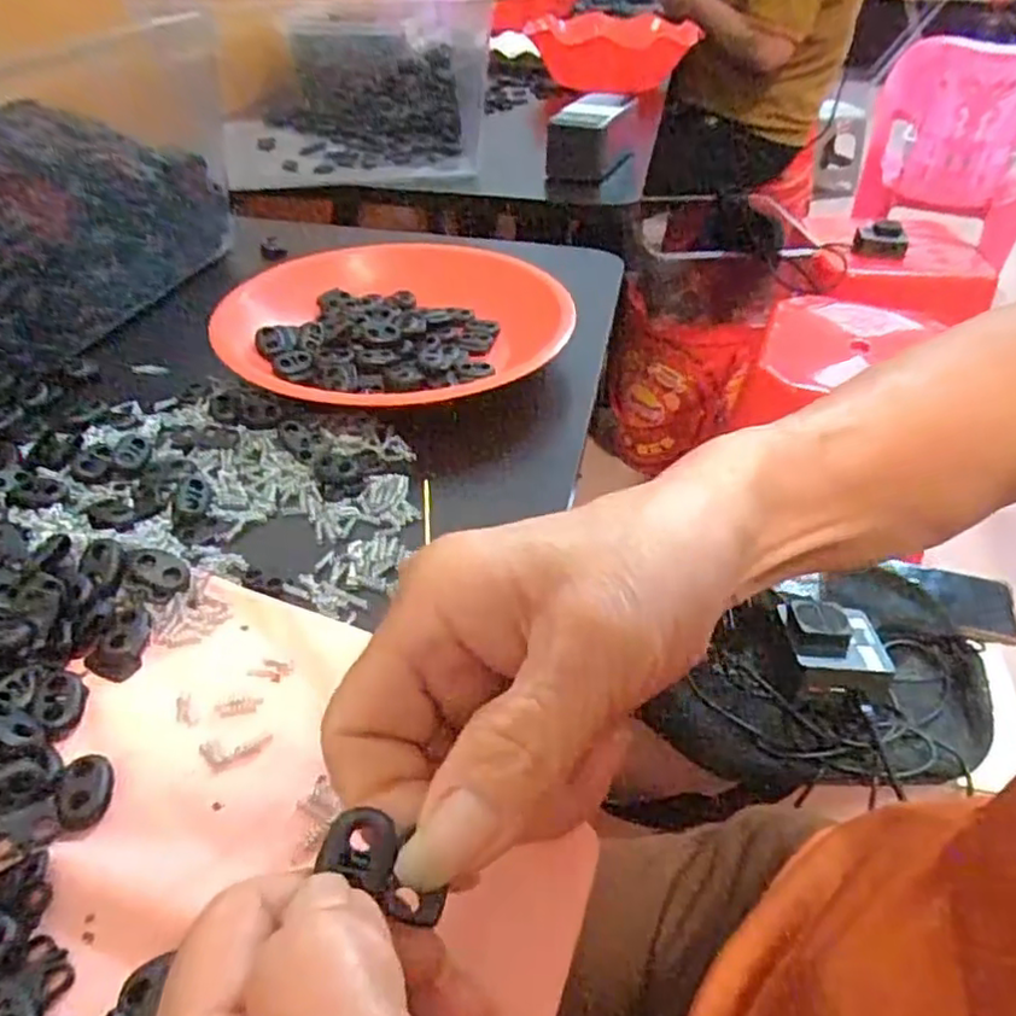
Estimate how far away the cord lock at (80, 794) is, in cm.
21.6
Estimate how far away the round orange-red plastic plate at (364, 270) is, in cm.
42.3
